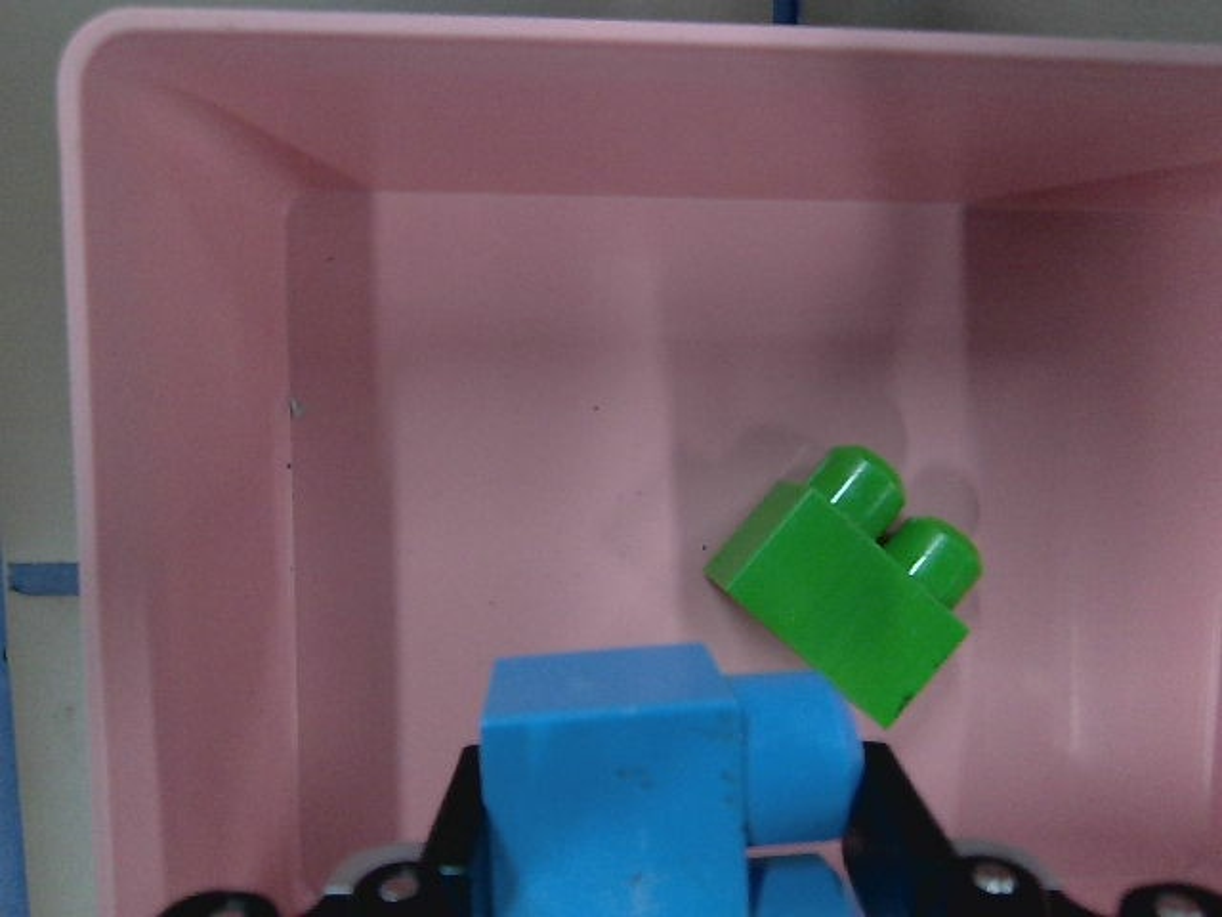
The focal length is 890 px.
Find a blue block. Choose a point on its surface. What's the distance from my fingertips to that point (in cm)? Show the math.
Where the fingertips would meet: at (684, 779), depth ≈ 16.0 cm
Blue block: at (608, 749), depth ≈ 12.7 cm
Ahead = object depth - fingertip depth = 12.7 - 16.0 = -3.3 cm
Right of the fingertips ≈ -1.4 cm
Down from the fingertips ≈ -1.6 cm
Distance = sqrt(ahead^2 + right^2 + down^2) = sqrt((-3.3)^2 + (-1.4)^2 + (-1.6)^2) = 3.9 cm
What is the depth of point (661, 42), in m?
0.166
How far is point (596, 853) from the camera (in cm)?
12.7
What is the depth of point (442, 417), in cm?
27.5
